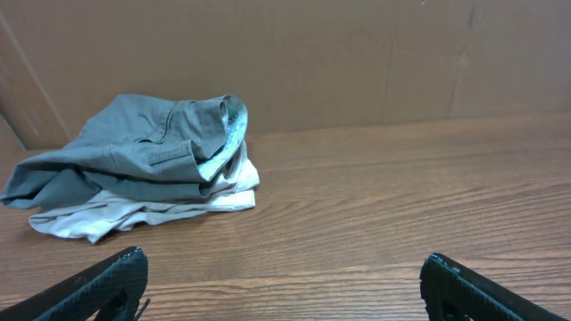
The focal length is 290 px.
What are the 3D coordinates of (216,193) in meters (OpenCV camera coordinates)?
(-0.094, 0.043, 0.391)

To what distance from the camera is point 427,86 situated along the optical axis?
591 millimetres

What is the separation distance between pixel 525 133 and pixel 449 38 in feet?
0.77

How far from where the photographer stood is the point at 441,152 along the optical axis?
1.659ft

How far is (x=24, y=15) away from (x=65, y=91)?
5.11 inches

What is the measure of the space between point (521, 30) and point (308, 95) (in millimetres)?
421

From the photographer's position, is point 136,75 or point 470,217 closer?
point 470,217

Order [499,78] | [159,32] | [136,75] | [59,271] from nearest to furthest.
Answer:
[59,271]
[159,32]
[136,75]
[499,78]

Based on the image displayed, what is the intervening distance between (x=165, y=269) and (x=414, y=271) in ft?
0.86

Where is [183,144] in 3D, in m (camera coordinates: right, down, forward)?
(-0.117, -0.020, 0.329)

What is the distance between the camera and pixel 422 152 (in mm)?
510

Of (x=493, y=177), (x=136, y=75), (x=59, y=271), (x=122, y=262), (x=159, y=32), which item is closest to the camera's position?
(x=122, y=262)

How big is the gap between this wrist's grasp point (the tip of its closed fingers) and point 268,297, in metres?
0.21

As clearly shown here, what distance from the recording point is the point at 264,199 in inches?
16.40

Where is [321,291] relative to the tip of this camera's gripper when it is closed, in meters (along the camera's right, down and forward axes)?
(0.035, 0.092, 0.185)

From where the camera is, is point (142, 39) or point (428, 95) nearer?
point (142, 39)

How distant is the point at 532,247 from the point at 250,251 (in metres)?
0.31

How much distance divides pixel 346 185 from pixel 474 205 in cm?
16.8

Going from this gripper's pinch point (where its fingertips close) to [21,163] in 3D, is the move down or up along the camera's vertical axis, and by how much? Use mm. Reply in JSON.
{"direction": "up", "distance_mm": 31}

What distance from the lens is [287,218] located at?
1.235 ft

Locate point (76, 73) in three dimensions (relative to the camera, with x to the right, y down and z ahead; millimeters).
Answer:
(-389, -163, 532)

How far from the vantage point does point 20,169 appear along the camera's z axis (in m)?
0.32

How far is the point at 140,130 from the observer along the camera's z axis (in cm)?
46.6

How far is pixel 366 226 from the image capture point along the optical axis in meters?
0.36

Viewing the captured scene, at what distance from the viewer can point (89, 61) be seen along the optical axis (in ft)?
1.71

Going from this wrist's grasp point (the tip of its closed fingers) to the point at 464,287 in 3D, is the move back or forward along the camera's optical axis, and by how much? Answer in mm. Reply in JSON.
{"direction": "back", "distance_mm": 21}

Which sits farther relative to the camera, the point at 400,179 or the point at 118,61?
the point at 118,61
